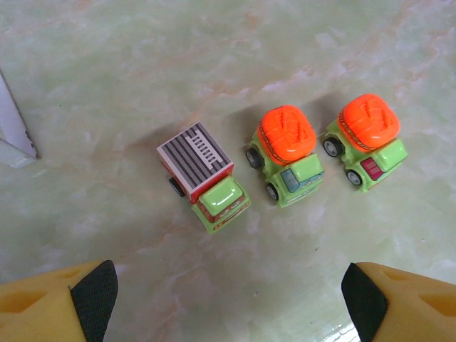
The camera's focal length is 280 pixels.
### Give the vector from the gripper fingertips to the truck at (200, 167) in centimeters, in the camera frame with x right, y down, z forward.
(-1.4, -3.1, 3.8)

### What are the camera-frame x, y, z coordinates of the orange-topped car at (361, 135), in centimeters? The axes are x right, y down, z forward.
(7.2, -1.9, 15.0)

